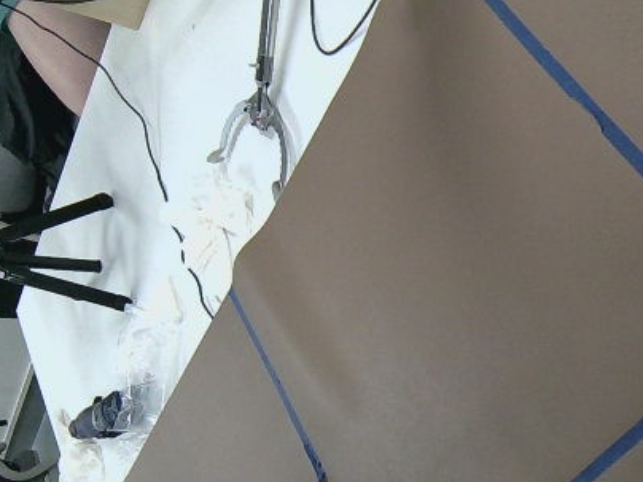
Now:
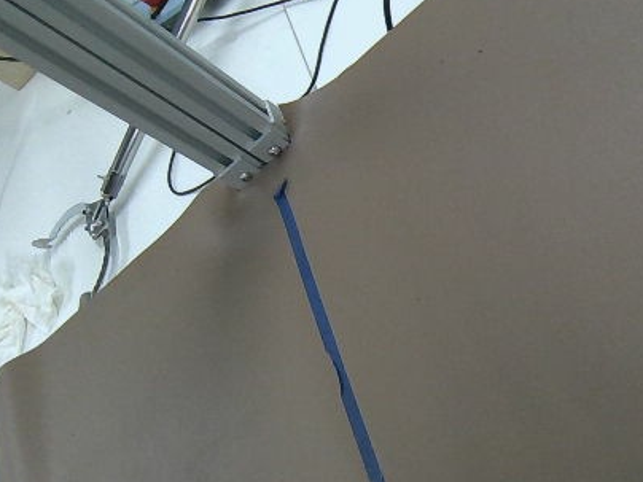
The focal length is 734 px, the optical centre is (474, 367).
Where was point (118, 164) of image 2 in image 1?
[264, 46]
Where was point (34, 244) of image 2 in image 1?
[208, 160]
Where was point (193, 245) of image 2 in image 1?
[387, 62]
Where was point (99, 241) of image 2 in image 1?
[269, 131]
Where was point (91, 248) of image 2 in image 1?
[263, 143]
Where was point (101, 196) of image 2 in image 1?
[257, 86]
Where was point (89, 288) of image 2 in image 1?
[276, 178]
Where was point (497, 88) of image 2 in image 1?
out of view
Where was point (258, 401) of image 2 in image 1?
[510, 177]
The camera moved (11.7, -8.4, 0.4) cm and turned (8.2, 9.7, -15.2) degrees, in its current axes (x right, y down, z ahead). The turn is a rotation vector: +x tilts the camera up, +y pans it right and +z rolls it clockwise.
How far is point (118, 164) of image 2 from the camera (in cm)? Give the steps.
In image 1: (264, 46)
Lens distortion: small
With the camera's turn undone = (264, 46) rotated by (-8.2, -9.7, 15.2) degrees = (220, 91)
Disparity in x = 220 - 118 = 102 px
Pixels from centre = 220 - 474 = -254 px
Depth = (focal length * move right - pixels from centre * move ahead) / disparity = (734 * 11.7 - (-254) * 0.4) / 102 = (8587.8 - (-101.6)) / 102 = 8689.4 / 102 = 85.2 cm
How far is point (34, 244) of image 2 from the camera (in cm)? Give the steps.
In image 1: (208, 160)
Lens distortion: small
With the camera's turn undone = (208, 160) rotated by (-8.2, -9.7, 15.2) degrees = (126, 178)
Disparity in x = 126 - 34 = 92 px
Pixels from centre = 126 - 474 = -348 px
Depth = (focal length * move right - pixels from centre * move ahead) / disparity = (734 * 11.7 - (-348) * 0.4) / 92 = (8587.8 - (-139.2)) / 92 = 8727 / 92 = 94.9 cm
